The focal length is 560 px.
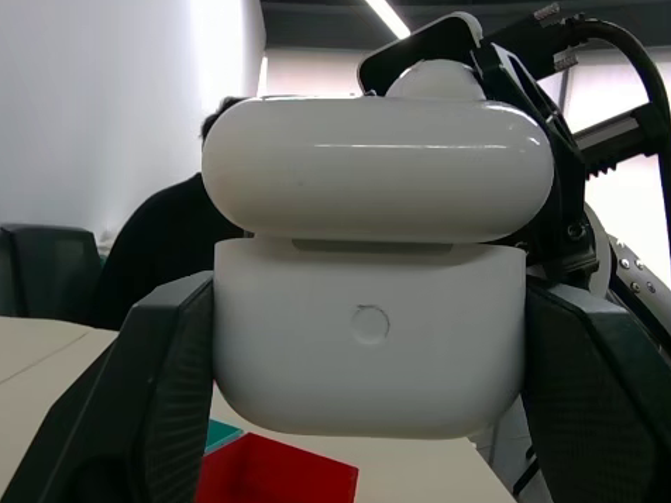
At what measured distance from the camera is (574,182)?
0.573 feet

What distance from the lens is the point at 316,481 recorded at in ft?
1.095

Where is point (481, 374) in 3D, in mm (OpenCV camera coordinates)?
(22, 19, 84)

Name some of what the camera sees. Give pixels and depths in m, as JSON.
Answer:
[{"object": "white case", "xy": [368, 367], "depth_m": 0.084}]

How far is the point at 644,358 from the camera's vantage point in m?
0.066

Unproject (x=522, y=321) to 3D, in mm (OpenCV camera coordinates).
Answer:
(30, 11, 90)

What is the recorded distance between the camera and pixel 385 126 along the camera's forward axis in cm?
7.9

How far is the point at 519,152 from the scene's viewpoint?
79mm

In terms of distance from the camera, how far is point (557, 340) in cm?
8.1

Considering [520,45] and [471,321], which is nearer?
[471,321]

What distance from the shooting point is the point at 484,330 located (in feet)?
0.279

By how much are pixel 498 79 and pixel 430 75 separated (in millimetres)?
20

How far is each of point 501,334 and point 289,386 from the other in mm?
34

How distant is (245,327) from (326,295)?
0.014 meters

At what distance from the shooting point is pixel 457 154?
78mm

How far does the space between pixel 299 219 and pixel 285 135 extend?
0.040ft

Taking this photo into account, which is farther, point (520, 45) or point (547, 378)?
point (520, 45)

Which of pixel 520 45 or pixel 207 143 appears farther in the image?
pixel 520 45
